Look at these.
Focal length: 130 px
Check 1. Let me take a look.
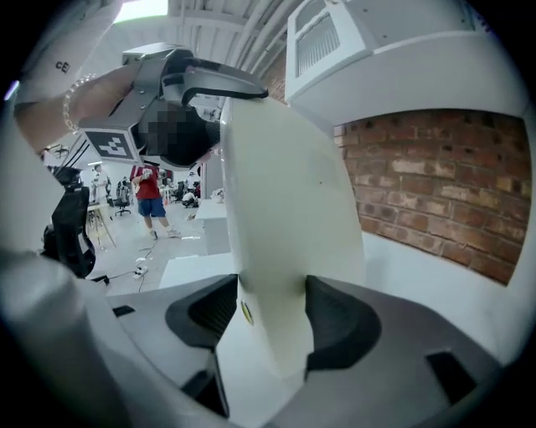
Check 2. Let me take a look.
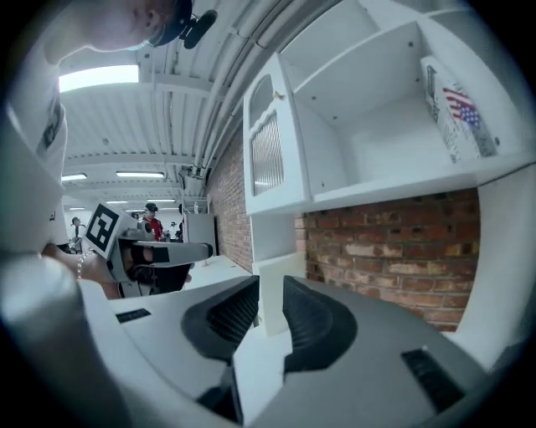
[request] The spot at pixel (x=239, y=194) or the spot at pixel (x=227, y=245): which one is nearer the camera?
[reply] In the comparison between the spot at pixel (x=239, y=194) and the spot at pixel (x=227, y=245), the closer to the camera is the spot at pixel (x=239, y=194).
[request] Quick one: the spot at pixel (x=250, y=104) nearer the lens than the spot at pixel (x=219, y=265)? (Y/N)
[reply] Y
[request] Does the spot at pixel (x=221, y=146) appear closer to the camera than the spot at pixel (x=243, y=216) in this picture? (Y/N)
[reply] N
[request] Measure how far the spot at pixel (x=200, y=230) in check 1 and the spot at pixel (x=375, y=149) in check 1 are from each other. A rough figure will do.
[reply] The segment joining the spot at pixel (x=200, y=230) in check 1 and the spot at pixel (x=375, y=149) in check 1 has a length of 2.85 m.
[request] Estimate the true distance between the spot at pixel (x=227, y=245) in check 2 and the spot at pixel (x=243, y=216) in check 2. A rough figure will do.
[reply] Going straight from the spot at pixel (x=227, y=245) in check 2 to the spot at pixel (x=243, y=216) in check 2 covers 0.75 m.
